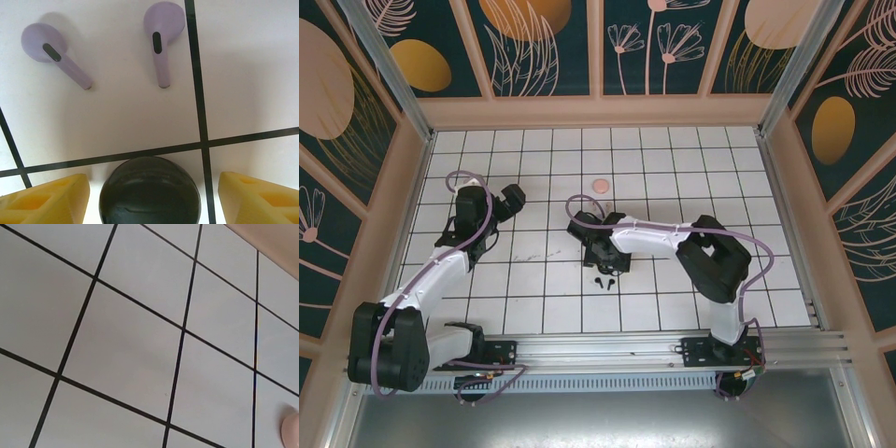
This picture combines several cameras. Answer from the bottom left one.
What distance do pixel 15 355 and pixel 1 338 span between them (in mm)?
15

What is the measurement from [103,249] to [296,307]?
298mm

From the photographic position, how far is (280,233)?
0.490 metres

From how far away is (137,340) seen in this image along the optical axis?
0.295m

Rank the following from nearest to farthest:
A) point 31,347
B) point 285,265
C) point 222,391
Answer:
point 31,347
point 222,391
point 285,265

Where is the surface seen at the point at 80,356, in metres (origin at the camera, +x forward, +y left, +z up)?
(0.257, 0.054, -0.016)

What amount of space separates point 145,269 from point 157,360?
9.8 cm

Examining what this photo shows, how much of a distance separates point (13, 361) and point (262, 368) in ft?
0.880

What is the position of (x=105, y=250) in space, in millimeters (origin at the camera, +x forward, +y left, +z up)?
(319, 42, 80)

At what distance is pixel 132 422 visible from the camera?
259 mm

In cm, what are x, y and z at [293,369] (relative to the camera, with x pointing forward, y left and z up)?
(41.1, -17.5, -4.2)

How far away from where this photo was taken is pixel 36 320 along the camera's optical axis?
0.249 metres

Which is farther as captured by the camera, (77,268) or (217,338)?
(217,338)

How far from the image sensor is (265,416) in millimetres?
348

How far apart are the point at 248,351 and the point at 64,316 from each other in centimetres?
21.2

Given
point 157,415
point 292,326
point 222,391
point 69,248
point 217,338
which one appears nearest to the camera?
point 157,415

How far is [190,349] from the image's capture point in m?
0.327

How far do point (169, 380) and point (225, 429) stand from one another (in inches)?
2.80

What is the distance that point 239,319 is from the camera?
391 mm

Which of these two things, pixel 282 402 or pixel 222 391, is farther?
pixel 282 402

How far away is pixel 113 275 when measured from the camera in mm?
312

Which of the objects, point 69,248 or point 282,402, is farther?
point 282,402

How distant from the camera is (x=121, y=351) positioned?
281mm
